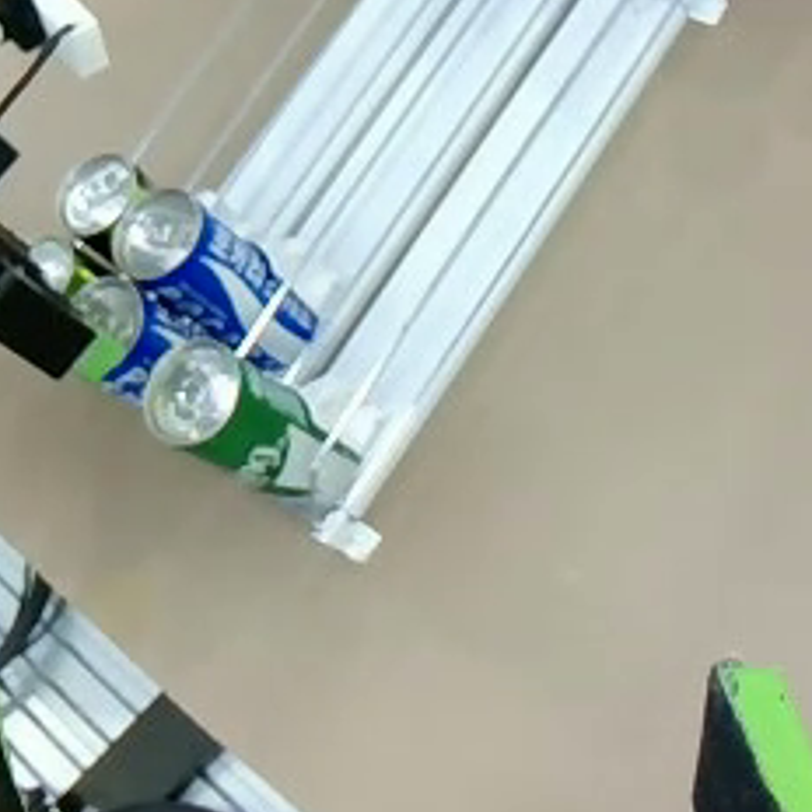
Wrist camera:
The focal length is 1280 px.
the green can @ column 215, row 407 grip opening:
48 millimeters
